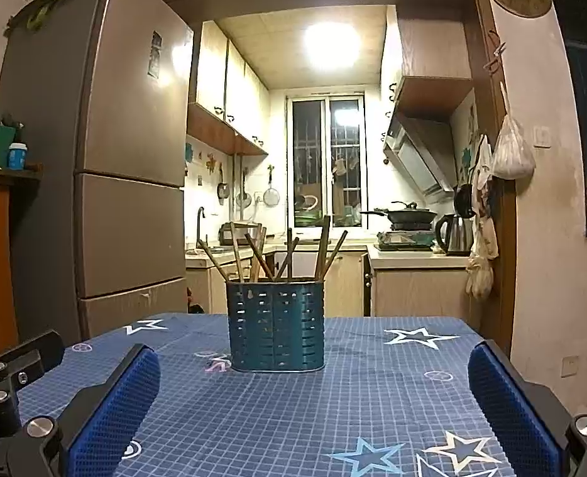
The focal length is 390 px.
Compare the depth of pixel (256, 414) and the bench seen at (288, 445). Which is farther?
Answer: Probably pixel (256, 414).
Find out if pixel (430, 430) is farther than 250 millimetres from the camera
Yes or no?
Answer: Yes.
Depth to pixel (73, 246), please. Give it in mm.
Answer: 951 millimetres.
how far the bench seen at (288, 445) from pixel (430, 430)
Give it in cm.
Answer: About 15.0 centimetres apart.
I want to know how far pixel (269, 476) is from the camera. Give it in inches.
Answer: I'd say 11.6 inches.
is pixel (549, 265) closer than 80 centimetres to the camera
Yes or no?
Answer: No.
